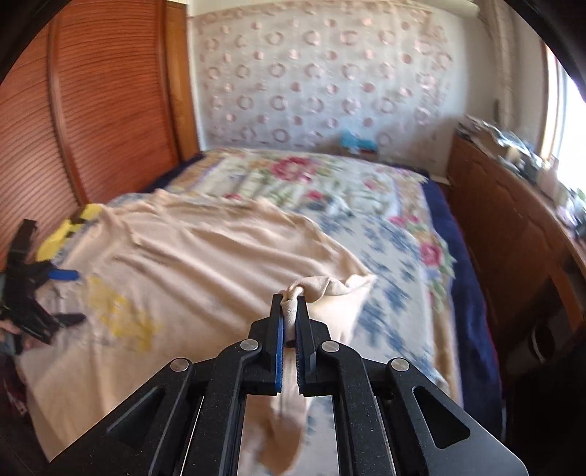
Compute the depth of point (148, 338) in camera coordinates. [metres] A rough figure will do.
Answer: That's 0.20 m.
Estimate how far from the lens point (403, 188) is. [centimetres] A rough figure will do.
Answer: About 101 cm from the camera.
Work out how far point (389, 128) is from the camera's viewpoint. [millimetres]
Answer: Approximately 1586 mm.
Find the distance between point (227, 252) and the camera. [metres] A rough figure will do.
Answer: It's roughly 0.29 m from the lens.
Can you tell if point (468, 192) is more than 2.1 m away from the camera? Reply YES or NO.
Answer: NO
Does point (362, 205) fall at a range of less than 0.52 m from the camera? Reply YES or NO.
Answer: NO
